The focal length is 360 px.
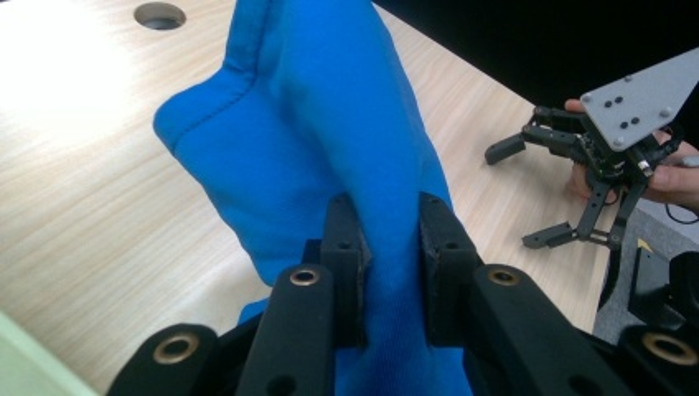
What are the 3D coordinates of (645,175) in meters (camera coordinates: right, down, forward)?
(0.230, -0.018, 0.276)

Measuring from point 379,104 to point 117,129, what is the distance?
0.925ft

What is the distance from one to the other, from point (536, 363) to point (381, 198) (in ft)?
0.162

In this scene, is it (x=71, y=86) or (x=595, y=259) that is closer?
(x=71, y=86)

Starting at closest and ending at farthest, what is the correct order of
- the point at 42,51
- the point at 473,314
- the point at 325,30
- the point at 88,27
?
the point at 473,314
the point at 325,30
the point at 42,51
the point at 88,27

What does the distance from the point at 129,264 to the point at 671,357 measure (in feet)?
0.884

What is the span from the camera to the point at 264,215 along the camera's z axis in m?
0.138

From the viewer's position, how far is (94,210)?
0.251m

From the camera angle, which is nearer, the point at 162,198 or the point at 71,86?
the point at 162,198

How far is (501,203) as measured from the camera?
14.00 inches

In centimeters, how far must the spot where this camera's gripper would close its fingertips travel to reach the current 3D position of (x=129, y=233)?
21.3

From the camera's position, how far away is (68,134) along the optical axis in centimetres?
27.8

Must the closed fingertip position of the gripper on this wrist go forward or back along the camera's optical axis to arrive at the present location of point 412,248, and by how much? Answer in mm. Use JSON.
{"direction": "back", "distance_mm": 24}

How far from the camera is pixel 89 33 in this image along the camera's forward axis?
13.35 inches

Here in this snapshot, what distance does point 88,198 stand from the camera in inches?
10.02

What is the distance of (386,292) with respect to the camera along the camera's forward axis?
3.35 inches

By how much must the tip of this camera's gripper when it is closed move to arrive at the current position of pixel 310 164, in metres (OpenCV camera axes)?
(-0.023, -0.019, 0.012)

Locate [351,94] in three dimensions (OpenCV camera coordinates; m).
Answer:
(0.001, -0.027, 0.092)

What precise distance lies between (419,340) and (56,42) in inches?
16.15

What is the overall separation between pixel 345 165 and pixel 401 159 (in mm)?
15

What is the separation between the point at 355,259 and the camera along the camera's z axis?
77 millimetres

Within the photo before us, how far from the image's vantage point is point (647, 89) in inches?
10.36

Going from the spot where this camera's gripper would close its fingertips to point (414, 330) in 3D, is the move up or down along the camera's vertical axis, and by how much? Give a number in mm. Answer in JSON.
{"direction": "down", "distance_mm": 24}

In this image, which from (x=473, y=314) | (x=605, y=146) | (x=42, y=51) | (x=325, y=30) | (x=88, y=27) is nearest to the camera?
(x=473, y=314)

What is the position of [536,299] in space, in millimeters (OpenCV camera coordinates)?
(33, 18, 64)

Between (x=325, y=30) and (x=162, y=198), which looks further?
(x=162, y=198)

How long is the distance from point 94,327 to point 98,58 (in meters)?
0.247
